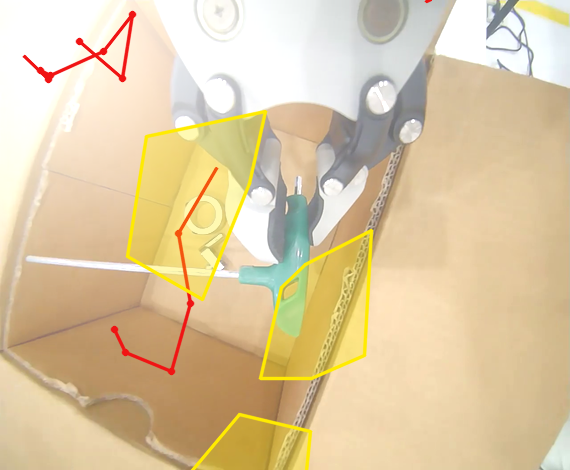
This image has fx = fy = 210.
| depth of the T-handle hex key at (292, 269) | 0.123 m |
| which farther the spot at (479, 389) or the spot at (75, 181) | the spot at (75, 181) |
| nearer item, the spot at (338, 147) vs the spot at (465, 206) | the spot at (338, 147) |
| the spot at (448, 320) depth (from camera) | 0.111 m |
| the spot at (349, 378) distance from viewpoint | 0.116 m |
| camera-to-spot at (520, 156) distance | 0.112 m |
